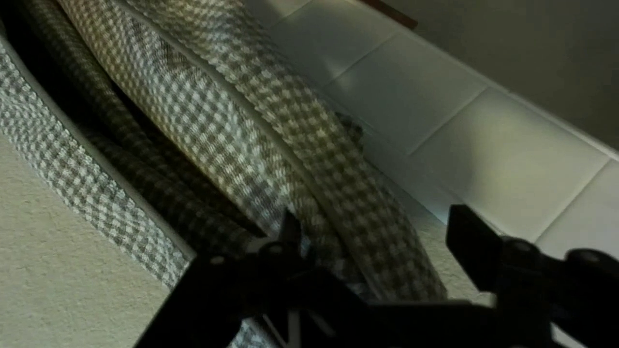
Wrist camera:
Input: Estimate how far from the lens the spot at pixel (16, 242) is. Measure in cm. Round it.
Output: About 32 cm
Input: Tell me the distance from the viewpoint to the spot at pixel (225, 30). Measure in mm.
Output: About 199 mm
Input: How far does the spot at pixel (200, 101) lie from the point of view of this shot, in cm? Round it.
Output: About 19 cm
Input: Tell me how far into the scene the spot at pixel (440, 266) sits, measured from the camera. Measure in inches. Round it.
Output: About 10 in
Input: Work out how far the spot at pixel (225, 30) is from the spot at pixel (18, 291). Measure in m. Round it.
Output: About 0.28 m
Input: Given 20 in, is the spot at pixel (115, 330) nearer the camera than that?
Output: Yes
